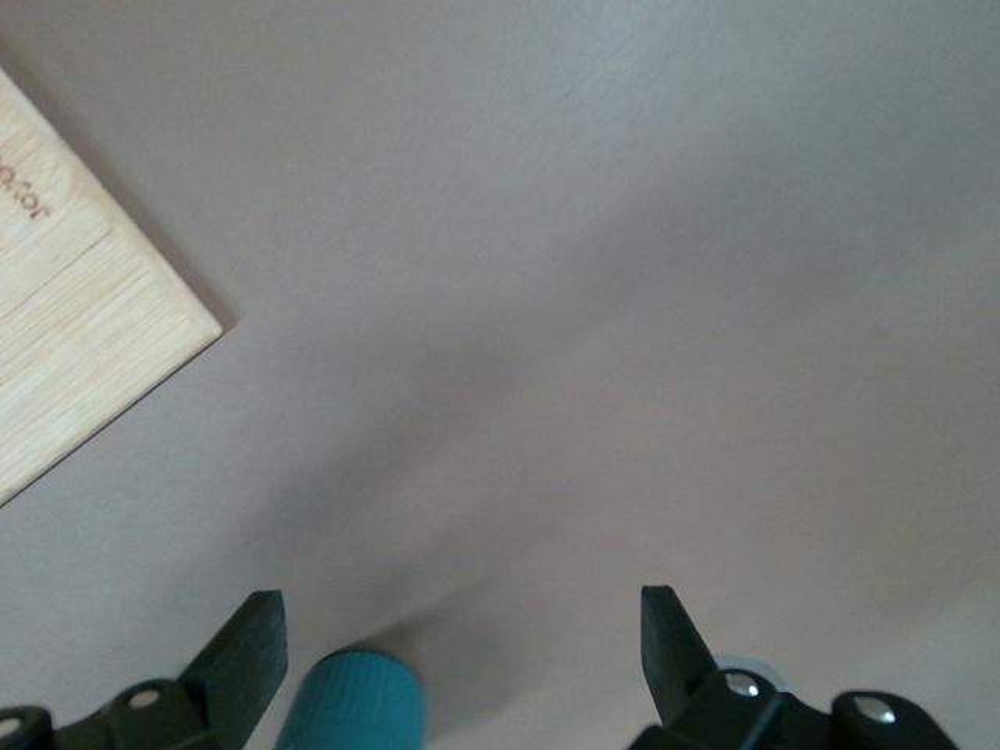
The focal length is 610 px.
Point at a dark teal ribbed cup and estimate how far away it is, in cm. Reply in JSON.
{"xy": [360, 702], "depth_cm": 30.3}
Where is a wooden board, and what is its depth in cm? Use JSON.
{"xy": [99, 319], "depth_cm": 28.8}
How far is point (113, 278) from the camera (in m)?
0.284
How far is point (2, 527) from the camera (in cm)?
31.8
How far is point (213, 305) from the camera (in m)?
0.297
